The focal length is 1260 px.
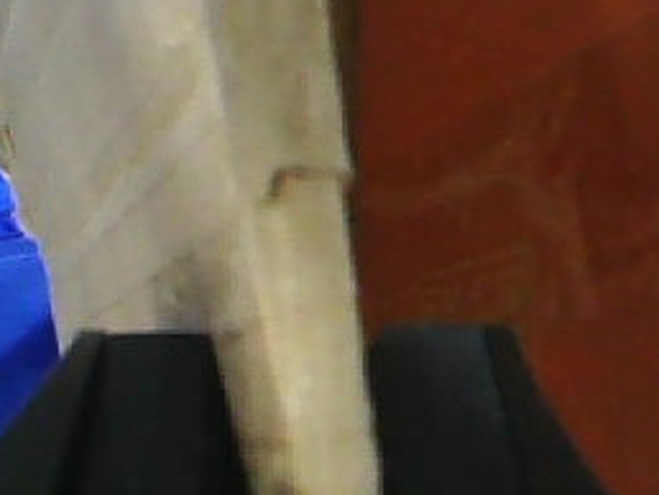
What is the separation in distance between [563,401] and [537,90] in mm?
47

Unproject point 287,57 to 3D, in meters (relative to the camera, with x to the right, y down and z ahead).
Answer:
(-0.003, -0.013, 0.084)

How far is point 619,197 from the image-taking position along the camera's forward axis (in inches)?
6.78

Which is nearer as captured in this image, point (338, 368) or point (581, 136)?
point (338, 368)

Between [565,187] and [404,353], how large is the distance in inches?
3.90

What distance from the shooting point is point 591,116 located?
17.8 cm

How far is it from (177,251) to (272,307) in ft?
0.068

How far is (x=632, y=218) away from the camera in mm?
169

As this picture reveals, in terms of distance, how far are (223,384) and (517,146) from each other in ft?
0.392

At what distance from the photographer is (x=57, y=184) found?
156mm

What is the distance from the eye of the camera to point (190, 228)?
0.099m

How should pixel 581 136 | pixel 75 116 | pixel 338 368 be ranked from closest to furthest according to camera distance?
pixel 338 368
pixel 75 116
pixel 581 136

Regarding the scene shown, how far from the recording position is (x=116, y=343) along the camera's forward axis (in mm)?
102

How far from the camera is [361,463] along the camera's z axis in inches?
3.36

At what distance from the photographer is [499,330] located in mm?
104

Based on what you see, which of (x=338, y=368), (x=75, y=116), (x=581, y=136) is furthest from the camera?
(x=581, y=136)

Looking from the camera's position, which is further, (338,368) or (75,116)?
(75,116)

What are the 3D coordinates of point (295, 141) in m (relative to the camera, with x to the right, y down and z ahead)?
(-0.002, -0.007, 0.085)

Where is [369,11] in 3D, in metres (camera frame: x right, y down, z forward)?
(0.009, -0.053, 0.283)

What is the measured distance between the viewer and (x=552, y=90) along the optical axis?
19.1cm

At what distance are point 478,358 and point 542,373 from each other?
10.4 centimetres

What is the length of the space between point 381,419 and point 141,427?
0.017 metres
